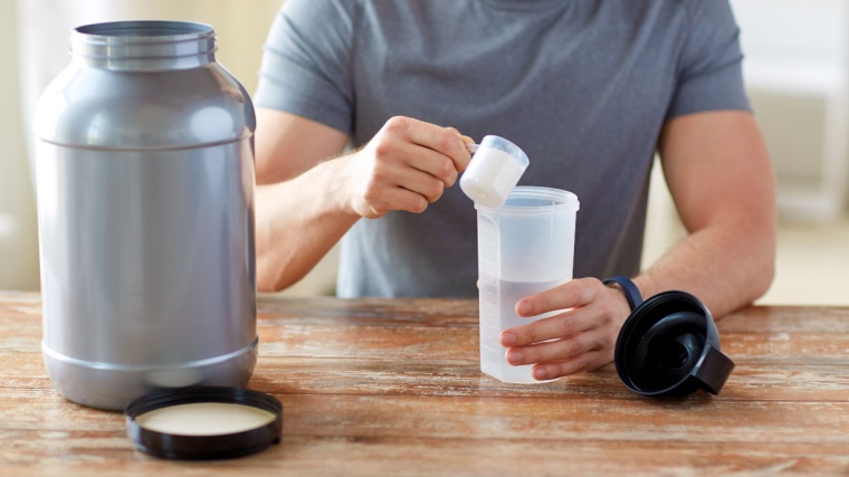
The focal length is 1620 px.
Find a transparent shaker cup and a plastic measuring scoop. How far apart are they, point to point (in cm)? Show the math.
Transparent shaker cup: at (520, 265), depth ≈ 153.2 cm
Plastic measuring scoop: at (493, 171), depth ≈ 143.3 cm
Difference across the image ≈ 9.0 cm
Depth difference = 153.2 − 143.3 = 9.9 cm
Straight-line distance = √(difference across the image² + depth difference²) = √(9.0² + 9.9²) = 13.4 cm
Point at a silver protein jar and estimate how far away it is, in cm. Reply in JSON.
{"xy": [145, 216], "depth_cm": 138.1}
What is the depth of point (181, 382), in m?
1.429
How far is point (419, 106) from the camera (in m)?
2.099
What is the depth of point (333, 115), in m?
2.082
